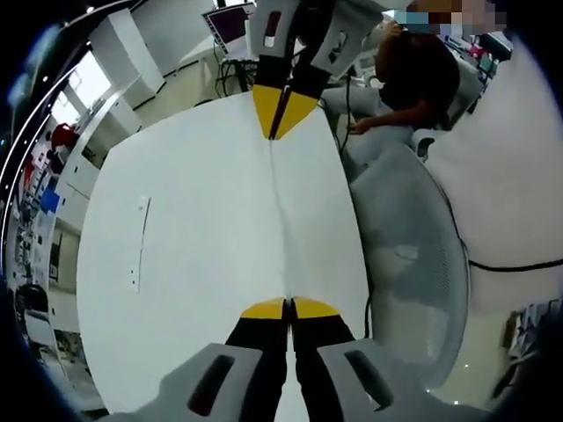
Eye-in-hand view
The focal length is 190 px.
measured distance point (141, 280) to the white table at (193, 264) = 20.0 centimetres.
depth at the narrow strip at (138, 245) = 41.2 centimetres.
lens-to-point (368, 301) distance = 30.5 centimetres.
direct distance point (395, 268)–the narrow strip at (138, 245) = 65.3 centimetres.
the white table at (193, 264) vs point (396, 207) closest = Point (396, 207).
camera-to-point (251, 135) distance = 51.0 centimetres.
point (306, 132) camera depth = 48.9 centimetres.
point (141, 280) observed depth = 36.9 centimetres.
